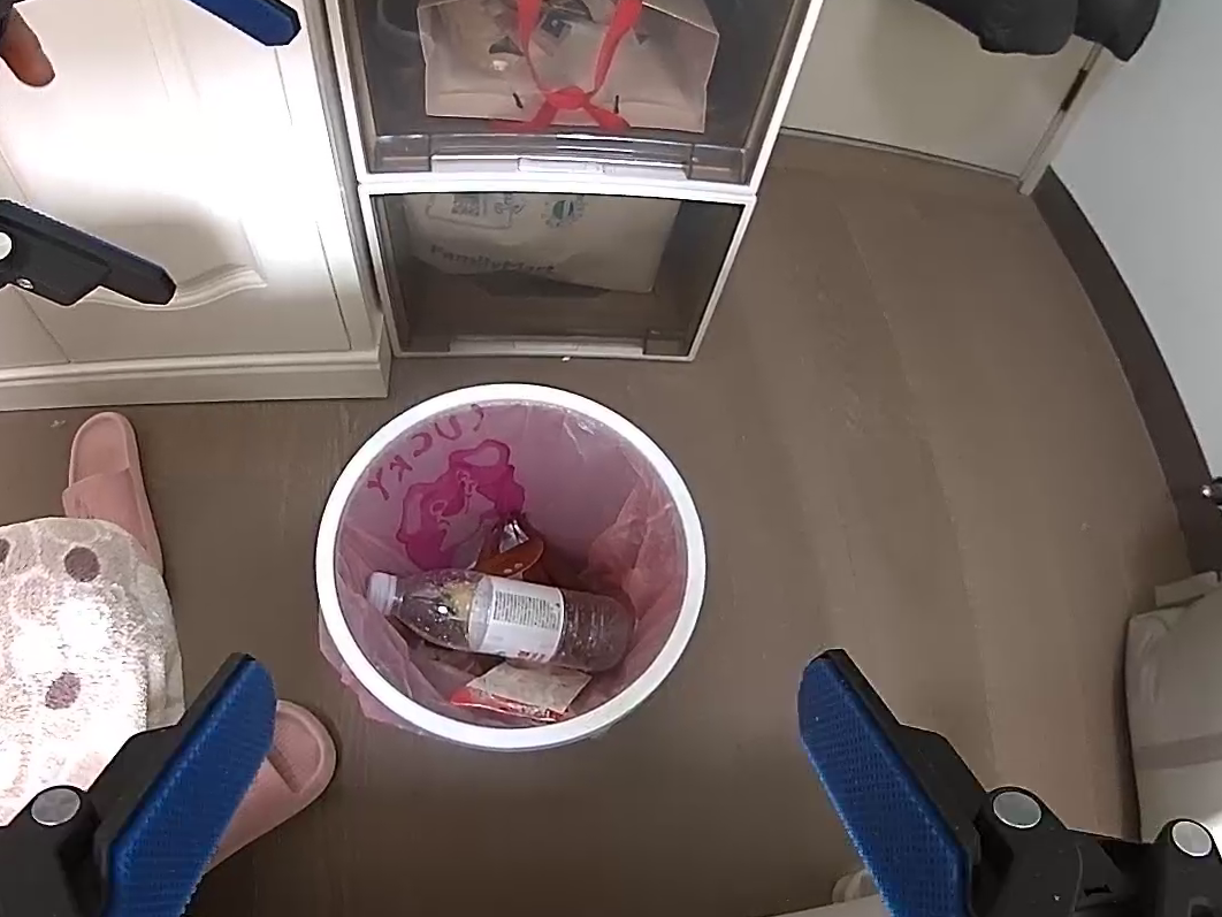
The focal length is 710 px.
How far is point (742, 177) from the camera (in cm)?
61.8
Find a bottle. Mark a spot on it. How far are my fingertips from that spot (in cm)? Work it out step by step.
Where the fingertips would meet: pixel (541, 669), depth ≈ 12.9 cm
Bottle: pixel (464, 610), depth ≈ 53.4 cm
Forward = object depth - fingertip depth = 53.4 - 12.9 = 40.5 cm
Right of the fingertips ≈ -5.6 cm
Down from the fingertips ≈ 6.7 cm
Straight-line distance = √(forward² + right² + down²) = √(40.5² + (-5.6)² + 6.7²) = 41.4 cm
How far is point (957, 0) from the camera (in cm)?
62.1
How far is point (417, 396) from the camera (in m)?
0.852
